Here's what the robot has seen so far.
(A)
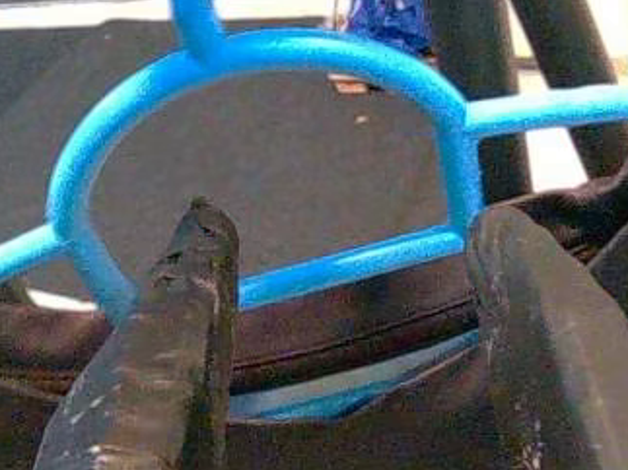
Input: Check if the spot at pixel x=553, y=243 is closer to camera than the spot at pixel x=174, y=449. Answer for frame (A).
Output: no
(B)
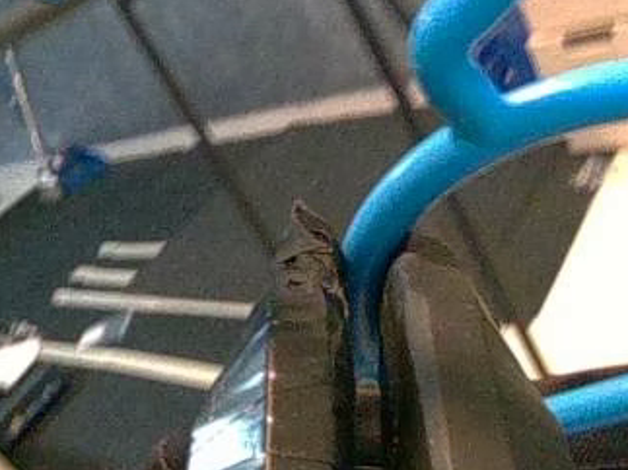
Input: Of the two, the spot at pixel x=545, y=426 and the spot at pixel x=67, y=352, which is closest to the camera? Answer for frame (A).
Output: the spot at pixel x=545, y=426
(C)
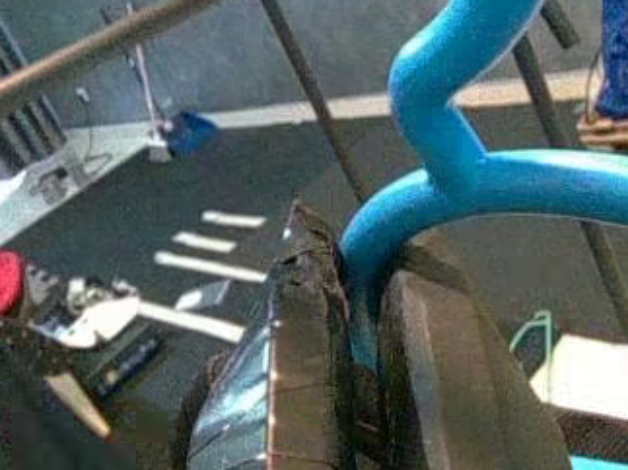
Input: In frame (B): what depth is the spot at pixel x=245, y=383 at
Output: 0.070 metres
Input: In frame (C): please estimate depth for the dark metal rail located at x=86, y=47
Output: 0.469 metres
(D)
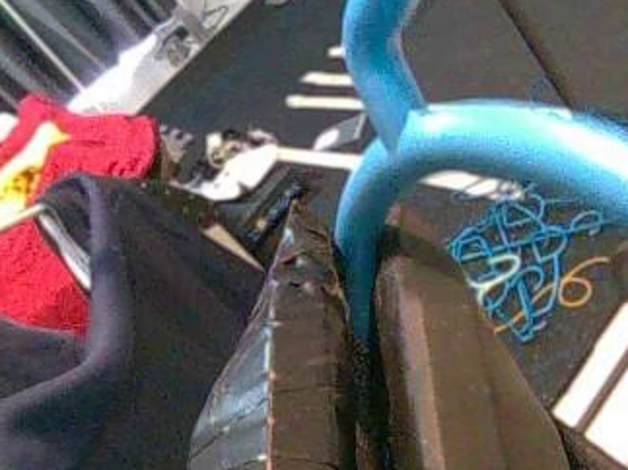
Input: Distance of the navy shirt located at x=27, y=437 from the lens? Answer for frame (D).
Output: 0.281 metres
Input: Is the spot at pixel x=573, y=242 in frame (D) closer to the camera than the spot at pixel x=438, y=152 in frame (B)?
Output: no
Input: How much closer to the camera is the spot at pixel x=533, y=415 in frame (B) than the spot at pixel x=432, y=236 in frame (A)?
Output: 0.096 metres
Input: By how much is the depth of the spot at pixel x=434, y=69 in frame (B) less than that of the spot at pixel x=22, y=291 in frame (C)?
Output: 1.226 metres
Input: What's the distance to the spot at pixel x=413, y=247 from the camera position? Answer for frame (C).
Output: 0.085 metres
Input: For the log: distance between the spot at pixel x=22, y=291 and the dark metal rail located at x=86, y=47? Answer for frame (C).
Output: 0.924 metres
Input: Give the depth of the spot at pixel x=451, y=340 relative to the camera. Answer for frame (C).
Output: 0.075 metres
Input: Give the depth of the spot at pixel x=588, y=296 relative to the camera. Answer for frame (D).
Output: 1.076 metres
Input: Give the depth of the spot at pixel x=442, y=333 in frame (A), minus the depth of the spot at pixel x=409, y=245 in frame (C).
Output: 0.077 metres
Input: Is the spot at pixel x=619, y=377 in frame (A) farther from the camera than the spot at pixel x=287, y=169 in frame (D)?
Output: no
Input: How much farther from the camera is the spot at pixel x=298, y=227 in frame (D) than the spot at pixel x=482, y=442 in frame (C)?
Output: 0.023 metres
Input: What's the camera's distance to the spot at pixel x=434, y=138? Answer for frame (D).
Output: 0.070 metres
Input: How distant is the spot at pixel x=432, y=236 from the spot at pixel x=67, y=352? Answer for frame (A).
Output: 0.075 metres
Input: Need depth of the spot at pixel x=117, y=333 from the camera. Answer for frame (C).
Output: 1.672 metres
